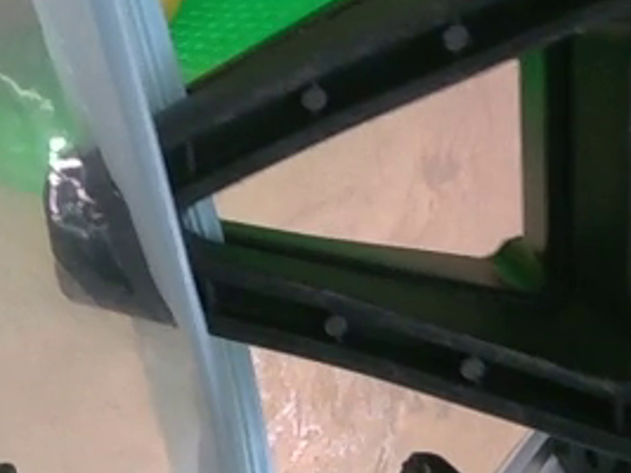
Operator: Can you measure the spot at pixel (x=343, y=471) to the spot at pixel (x=327, y=299)? Use centimeters.
Robot: approx. 27.4 cm
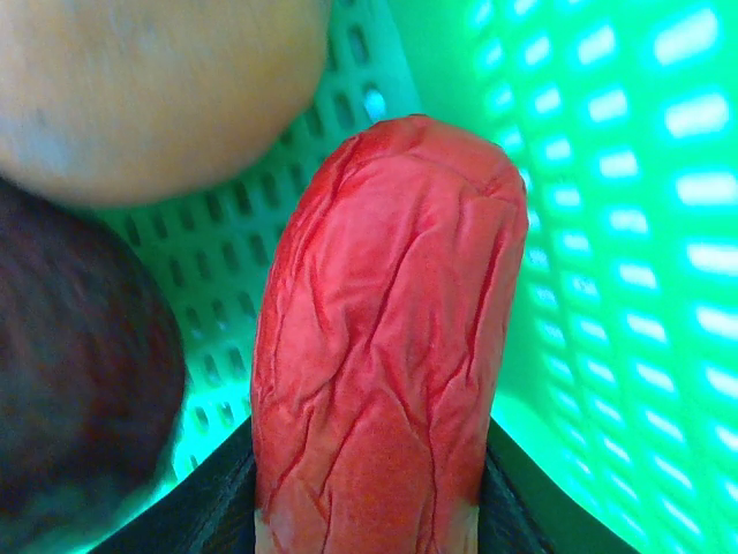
Operator: Can you measure the spot at pixel (x=234, y=456) to the spot at pixel (x=281, y=531)? Use centimeters.
Robot: approx. 1.5 cm
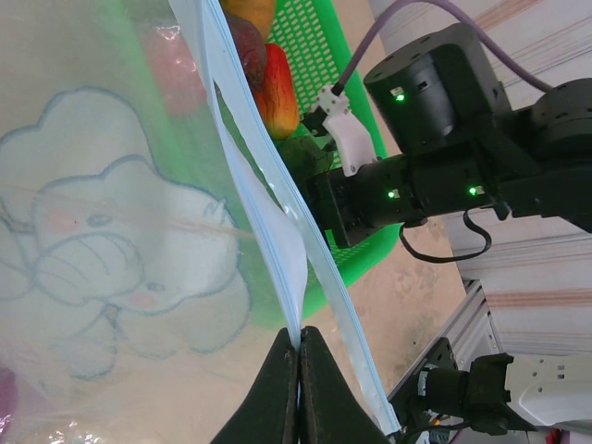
Operator: Can you measure the spot at pixel (x=33, y=164) to the spot at pixel (x=448, y=342)? Use centimeters.
Robot: approx. 62.6 cm
